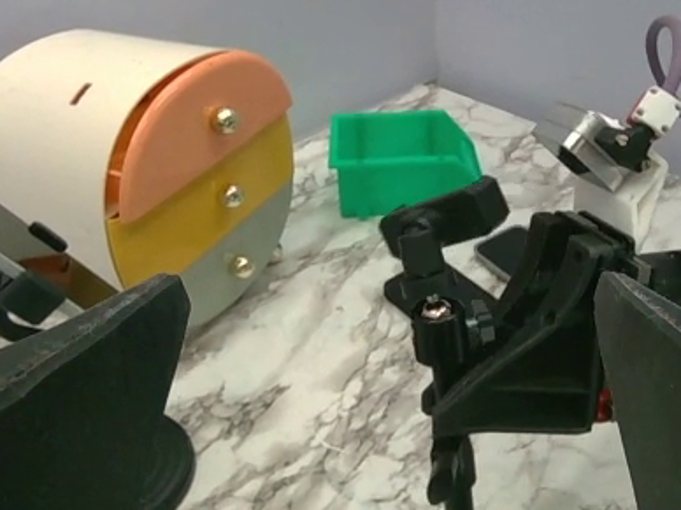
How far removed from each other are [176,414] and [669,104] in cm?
46.0

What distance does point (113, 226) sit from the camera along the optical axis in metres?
0.519

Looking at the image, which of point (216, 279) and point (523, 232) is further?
point (523, 232)

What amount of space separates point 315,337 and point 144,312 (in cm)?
52.5

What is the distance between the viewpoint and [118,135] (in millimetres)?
505

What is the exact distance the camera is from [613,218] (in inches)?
13.16

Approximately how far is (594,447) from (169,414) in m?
0.346

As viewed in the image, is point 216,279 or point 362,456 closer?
point 362,456

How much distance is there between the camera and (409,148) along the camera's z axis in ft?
2.821

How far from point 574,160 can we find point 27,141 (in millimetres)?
416

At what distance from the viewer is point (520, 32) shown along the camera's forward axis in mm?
948

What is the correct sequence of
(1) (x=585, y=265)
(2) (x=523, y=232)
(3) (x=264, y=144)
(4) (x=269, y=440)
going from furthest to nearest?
1. (2) (x=523, y=232)
2. (3) (x=264, y=144)
3. (4) (x=269, y=440)
4. (1) (x=585, y=265)

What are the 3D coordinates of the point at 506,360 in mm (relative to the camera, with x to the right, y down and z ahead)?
(81, 51, 334)

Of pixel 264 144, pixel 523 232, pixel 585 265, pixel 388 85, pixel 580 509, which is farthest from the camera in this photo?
pixel 388 85

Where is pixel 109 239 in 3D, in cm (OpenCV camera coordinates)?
(-16.6, -1.3, 52.2)

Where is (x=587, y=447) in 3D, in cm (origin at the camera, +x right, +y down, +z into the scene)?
(19.5, 15.2, 53.5)

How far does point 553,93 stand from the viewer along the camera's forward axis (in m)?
0.956

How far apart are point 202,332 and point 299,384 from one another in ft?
0.386

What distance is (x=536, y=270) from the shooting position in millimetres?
354

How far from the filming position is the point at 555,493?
507 mm

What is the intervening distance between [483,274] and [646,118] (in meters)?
0.414

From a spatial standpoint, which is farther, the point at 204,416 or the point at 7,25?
the point at 7,25

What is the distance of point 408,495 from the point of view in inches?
20.39
